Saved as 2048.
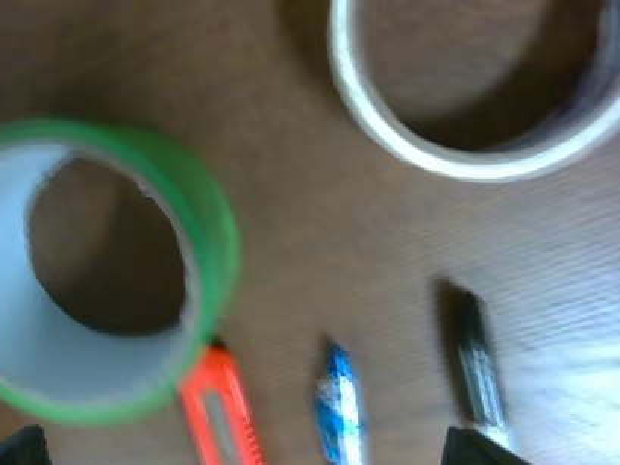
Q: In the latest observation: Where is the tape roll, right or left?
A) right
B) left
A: B) left
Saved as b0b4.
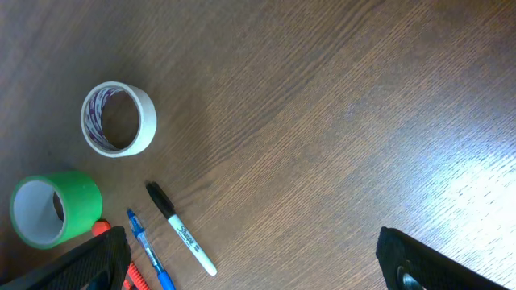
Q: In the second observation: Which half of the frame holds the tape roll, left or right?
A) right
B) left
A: B) left
